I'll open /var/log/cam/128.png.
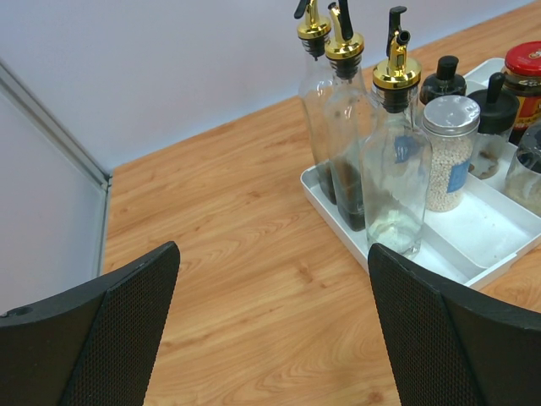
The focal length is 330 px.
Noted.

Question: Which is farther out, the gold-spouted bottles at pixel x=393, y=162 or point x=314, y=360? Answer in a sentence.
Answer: Checking the gold-spouted bottles at pixel x=393, y=162 against point x=314, y=360, the farther from the camera turns out to be point x=314, y=360.

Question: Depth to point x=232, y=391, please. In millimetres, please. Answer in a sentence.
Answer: In camera coordinates, point x=232, y=391 has a depth of 386 millimetres.

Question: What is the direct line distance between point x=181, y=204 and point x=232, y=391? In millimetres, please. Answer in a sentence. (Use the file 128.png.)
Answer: The distance of point x=181, y=204 from point x=232, y=391 is about 339 millimetres.

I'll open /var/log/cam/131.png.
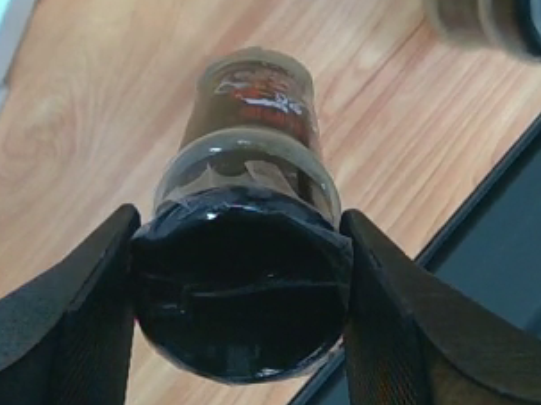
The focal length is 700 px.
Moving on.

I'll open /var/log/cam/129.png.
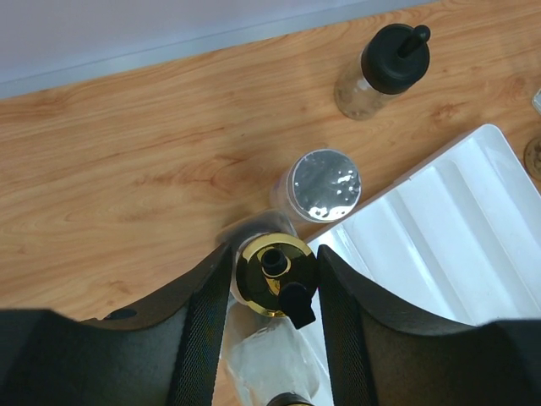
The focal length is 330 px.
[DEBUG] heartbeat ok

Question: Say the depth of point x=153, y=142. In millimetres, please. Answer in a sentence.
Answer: Seen from the camera, point x=153, y=142 lies at a depth of 384 millimetres.

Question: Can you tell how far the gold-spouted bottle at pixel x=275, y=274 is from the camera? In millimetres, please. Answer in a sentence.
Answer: From the viewpoint of this photo, the gold-spouted bottle at pixel x=275, y=274 is 133 millimetres away.

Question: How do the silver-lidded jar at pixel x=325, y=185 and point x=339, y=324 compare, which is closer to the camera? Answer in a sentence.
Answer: Looking at the silver-lidded jar at pixel x=325, y=185 and point x=339, y=324, the camera sits closer to point x=339, y=324.

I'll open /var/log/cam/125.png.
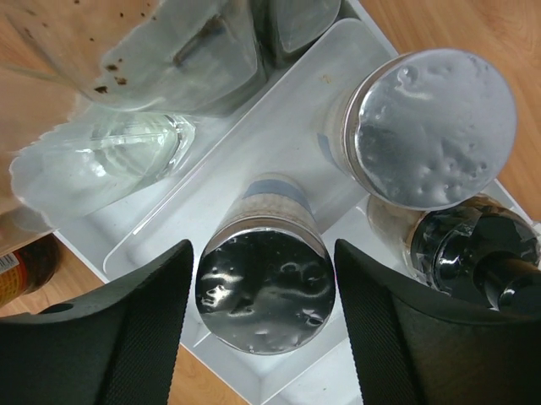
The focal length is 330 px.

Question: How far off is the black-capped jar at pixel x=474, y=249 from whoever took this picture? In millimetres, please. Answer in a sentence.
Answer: From the viewpoint of this photo, the black-capped jar at pixel x=474, y=249 is 157 millimetres away.

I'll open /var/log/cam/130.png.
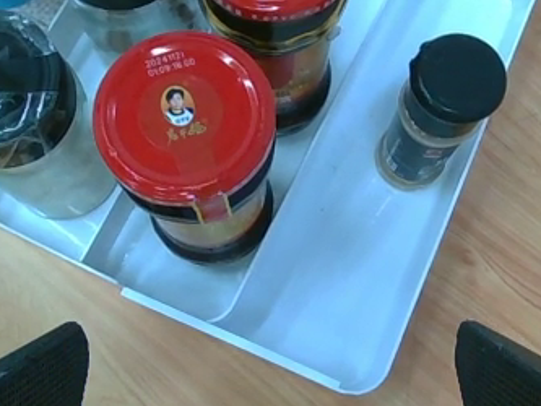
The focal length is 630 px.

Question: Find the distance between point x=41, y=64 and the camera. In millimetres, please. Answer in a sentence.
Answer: The range from the camera to point x=41, y=64 is 261 millimetres.

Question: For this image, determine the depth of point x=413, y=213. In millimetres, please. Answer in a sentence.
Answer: Looking through the camera, point x=413, y=213 is about 361 millimetres away.

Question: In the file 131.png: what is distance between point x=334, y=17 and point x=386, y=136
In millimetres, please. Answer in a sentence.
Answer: Measured point to point, point x=334, y=17 and point x=386, y=136 are 57 millimetres apart.

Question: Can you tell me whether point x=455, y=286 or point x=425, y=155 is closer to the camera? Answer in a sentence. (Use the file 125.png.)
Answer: Of the two, point x=455, y=286 and point x=425, y=155, the one nearest the camera is point x=425, y=155.

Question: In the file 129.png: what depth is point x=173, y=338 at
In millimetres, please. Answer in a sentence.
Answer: Seen from the camera, point x=173, y=338 lies at a depth of 63 millimetres.

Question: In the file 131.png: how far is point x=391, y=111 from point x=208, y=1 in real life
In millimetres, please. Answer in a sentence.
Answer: A string stretched from point x=208, y=1 to point x=391, y=111 would measure 92 millimetres.

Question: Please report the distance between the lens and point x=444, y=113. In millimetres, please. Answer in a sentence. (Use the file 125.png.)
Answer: The photo places point x=444, y=113 at a depth of 111 millimetres.

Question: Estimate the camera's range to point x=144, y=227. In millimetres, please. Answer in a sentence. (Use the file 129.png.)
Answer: Seen from the camera, point x=144, y=227 lies at a depth of 378 millimetres.

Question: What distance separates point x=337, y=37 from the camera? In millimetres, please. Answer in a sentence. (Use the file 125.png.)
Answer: The camera sees point x=337, y=37 at a depth of 228 millimetres.

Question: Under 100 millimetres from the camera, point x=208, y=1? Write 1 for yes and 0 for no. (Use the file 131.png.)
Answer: 0

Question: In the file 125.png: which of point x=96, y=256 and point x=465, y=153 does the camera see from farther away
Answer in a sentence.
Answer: Looking at point x=96, y=256 and point x=465, y=153, the one further back is point x=96, y=256.

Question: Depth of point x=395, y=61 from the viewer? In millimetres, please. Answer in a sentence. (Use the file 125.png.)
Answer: From the lens, point x=395, y=61 is about 111 millimetres away.

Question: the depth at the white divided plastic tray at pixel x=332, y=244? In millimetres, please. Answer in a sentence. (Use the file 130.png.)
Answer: The distance from the camera to the white divided plastic tray at pixel x=332, y=244 is 356 millimetres.

